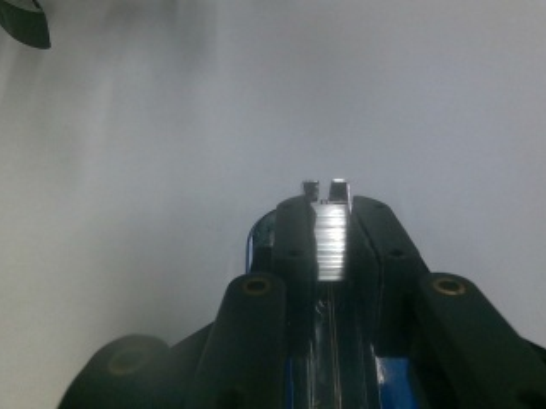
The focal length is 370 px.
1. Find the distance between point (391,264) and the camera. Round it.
I'd estimate 7 centimeters.
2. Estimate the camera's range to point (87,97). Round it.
Point (87,97) sits about 20 centimeters away.
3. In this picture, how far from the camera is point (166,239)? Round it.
Roughly 16 centimeters from the viewpoint.
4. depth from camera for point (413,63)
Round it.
19 centimeters.
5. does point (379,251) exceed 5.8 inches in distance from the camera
no
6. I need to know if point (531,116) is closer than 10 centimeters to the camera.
no
